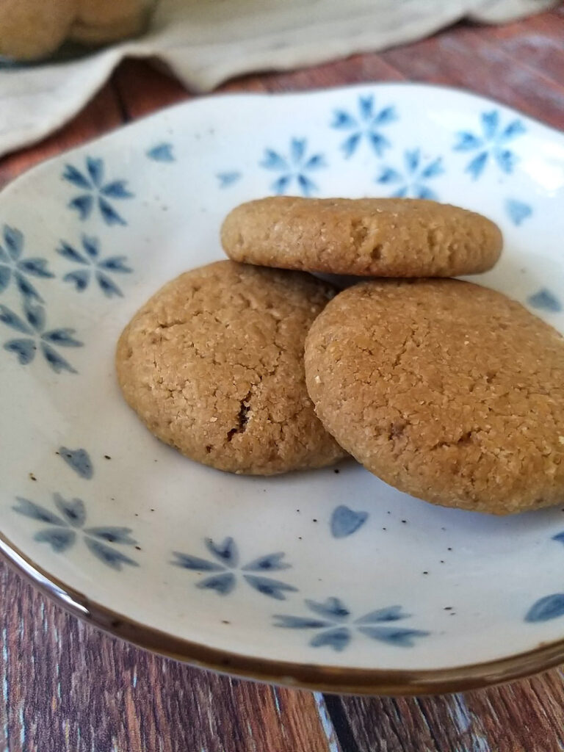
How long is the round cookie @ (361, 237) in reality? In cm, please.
5.4
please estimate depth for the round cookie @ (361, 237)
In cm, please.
18.4
